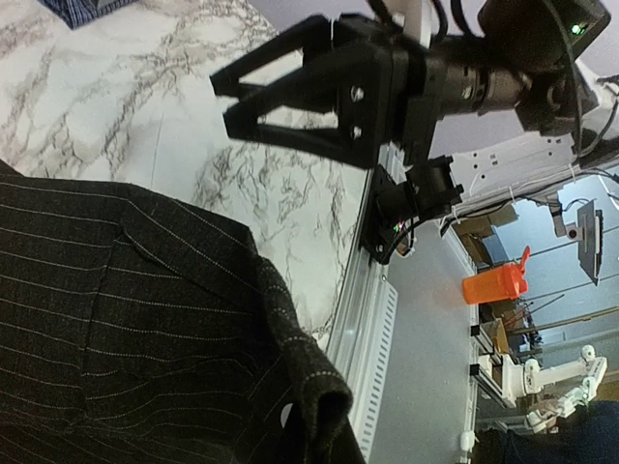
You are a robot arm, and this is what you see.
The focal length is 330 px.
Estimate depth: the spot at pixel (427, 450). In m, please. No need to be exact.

0.46 m

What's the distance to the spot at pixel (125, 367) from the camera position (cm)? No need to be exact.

21 cm

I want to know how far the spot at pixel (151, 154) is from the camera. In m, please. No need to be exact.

0.27 m

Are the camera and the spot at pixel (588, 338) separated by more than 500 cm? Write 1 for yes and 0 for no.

0

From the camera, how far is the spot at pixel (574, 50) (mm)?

118 mm

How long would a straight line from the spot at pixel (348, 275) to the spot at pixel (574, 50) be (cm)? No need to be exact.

37 cm

